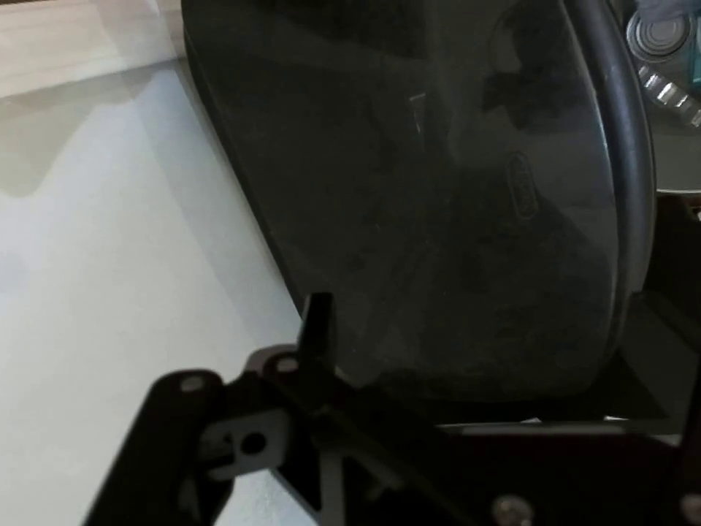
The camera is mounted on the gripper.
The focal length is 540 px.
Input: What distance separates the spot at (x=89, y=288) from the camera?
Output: ~45.0cm
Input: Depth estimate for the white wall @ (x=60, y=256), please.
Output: ~43.2cm
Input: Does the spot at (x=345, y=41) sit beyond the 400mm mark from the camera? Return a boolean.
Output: false
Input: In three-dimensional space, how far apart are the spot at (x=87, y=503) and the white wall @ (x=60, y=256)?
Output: ~19.8cm
